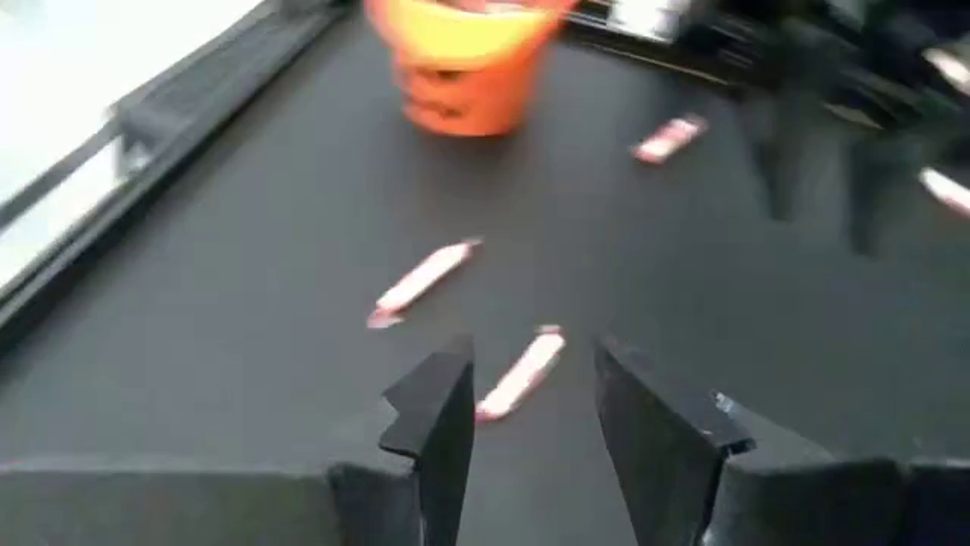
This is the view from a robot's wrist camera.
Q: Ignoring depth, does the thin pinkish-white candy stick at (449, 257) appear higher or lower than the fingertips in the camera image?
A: higher
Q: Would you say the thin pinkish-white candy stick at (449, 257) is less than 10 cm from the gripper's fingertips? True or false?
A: false
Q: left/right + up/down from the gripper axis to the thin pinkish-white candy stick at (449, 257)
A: left by 3.8 cm, down by 4.8 cm
